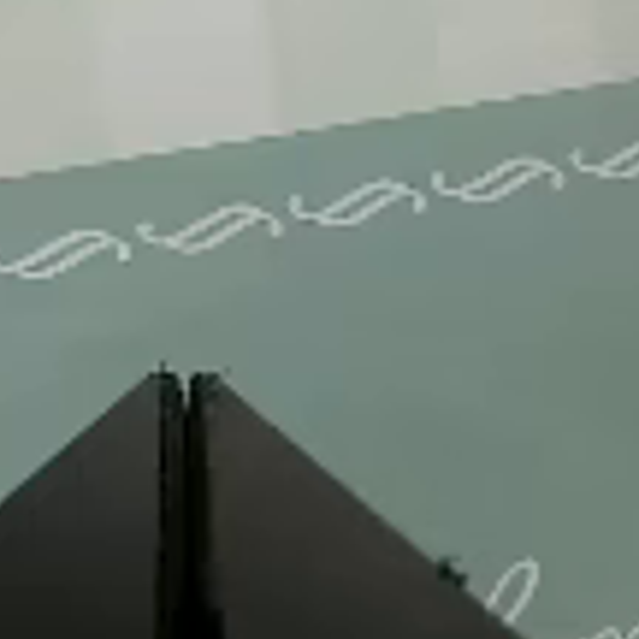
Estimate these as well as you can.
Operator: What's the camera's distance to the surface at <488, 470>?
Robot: 34.7 centimeters.
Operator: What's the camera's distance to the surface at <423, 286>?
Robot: 33.7 centimeters.
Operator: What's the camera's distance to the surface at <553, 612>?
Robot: 35.7 centimeters.
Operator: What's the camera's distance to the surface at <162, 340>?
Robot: 32.2 centimeters.
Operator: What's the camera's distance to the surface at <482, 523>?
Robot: 34.9 centimeters.
